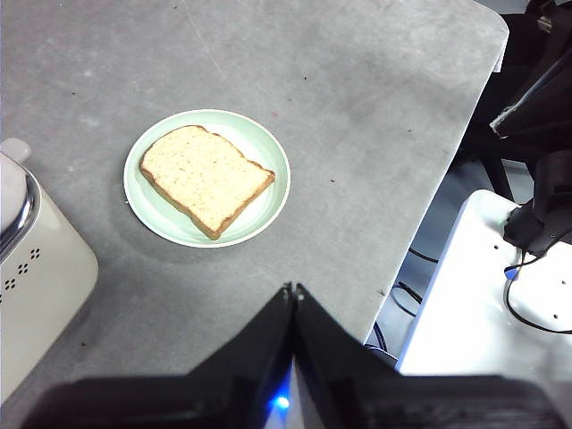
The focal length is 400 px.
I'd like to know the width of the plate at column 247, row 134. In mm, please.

200

